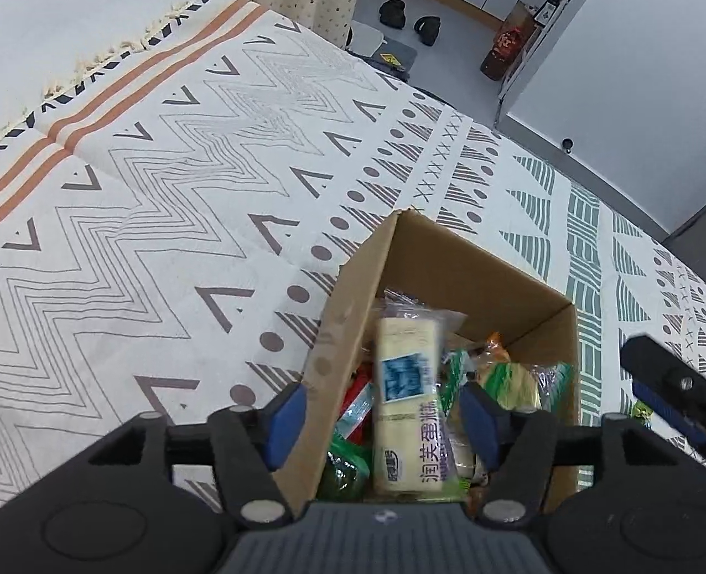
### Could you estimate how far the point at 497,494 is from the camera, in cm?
6.2 cm

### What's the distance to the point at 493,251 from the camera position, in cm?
40.3 cm

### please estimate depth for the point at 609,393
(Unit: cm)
35.0 cm

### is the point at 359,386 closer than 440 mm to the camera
yes

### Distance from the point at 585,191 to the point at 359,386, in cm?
47.8 cm

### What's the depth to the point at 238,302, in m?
0.294 m

